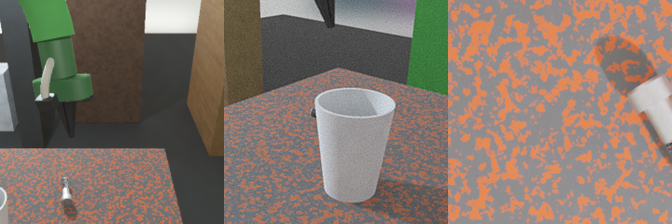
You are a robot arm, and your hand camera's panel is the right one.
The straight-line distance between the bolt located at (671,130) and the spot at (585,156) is 60 millimeters.
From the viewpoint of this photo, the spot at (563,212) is 243 millimeters away.
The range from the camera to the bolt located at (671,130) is 200 millimeters.
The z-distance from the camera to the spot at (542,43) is 239 millimeters.
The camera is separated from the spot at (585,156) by 236 millimeters.
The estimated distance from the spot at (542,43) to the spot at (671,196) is 123 millimeters.
